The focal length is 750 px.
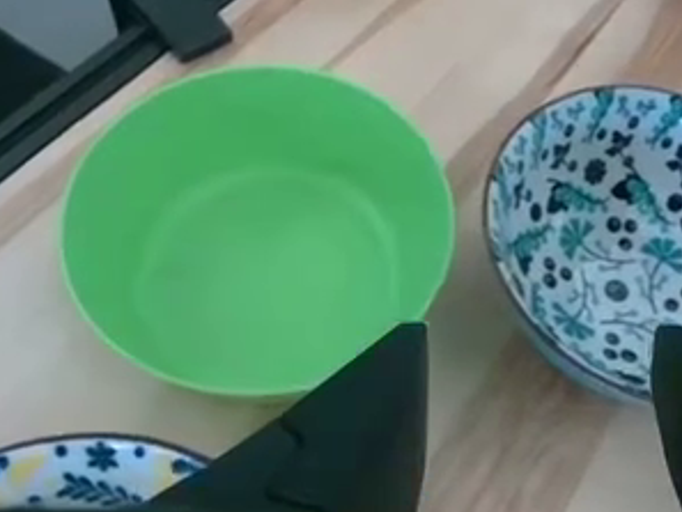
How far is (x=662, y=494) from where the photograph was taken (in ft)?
0.80

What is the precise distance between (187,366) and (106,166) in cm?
6.9

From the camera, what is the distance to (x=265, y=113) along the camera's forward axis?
0.28 metres

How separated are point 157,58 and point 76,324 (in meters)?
0.12

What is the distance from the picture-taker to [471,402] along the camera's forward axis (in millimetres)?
258

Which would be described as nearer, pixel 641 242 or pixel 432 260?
pixel 432 260

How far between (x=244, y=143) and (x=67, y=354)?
0.09 meters

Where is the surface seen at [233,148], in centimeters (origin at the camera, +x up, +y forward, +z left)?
(4.0, 28.7, 3.8)

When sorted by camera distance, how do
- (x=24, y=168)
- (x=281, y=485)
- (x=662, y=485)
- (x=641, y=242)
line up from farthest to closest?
(x=24, y=168), (x=641, y=242), (x=662, y=485), (x=281, y=485)

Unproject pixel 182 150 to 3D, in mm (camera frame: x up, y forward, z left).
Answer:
(38, 278, 55)

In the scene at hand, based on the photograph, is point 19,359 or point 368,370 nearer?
point 368,370

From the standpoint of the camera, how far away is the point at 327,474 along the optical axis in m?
0.07

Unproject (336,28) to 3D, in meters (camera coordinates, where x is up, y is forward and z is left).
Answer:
(0.103, 0.342, 0.001)

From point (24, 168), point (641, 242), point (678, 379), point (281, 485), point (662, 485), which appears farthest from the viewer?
point (24, 168)

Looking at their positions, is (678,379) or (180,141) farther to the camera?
(180,141)

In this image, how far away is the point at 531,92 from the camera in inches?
12.85

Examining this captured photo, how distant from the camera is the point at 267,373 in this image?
26.1cm

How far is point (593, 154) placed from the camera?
0.867 ft

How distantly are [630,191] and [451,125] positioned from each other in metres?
0.08

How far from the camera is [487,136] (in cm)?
31.4

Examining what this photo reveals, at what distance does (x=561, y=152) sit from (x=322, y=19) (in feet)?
0.46

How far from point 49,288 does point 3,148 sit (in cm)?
6.5

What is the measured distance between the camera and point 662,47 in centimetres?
34.4
